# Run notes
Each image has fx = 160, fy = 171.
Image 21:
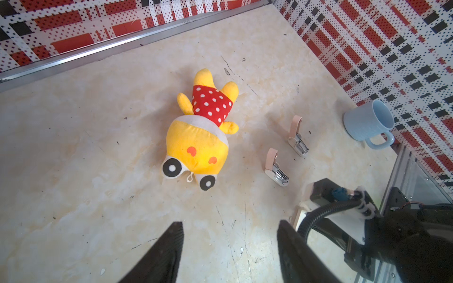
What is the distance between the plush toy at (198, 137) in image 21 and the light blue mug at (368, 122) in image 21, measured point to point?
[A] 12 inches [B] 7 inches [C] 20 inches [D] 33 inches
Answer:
C
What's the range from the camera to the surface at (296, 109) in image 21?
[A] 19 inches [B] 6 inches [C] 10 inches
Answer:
A
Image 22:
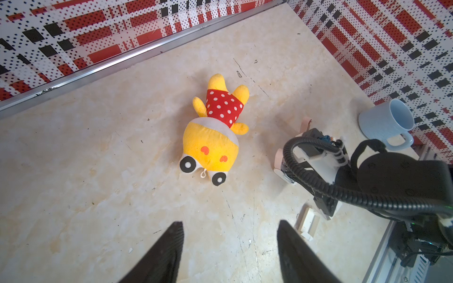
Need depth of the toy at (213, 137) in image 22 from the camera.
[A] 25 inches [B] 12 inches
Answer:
B
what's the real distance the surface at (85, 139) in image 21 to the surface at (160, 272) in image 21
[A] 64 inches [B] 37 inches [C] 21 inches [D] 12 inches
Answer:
D
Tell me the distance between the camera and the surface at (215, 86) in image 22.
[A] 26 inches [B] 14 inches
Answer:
B
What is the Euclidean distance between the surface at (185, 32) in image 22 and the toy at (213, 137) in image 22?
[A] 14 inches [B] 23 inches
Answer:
A
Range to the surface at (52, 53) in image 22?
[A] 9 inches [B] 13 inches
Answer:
B
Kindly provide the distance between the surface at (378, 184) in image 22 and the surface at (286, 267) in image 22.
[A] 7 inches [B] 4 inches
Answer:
A
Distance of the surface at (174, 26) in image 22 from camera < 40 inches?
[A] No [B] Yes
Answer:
B
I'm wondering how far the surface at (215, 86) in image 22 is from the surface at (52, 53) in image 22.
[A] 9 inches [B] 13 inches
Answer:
B
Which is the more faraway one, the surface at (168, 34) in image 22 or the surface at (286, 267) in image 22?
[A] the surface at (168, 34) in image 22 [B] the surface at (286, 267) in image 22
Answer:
A
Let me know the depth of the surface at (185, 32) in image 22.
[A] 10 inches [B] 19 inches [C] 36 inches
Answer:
B
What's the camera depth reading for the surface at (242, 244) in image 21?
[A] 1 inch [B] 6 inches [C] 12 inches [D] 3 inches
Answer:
C
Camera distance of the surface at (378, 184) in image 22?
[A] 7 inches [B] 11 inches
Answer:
A
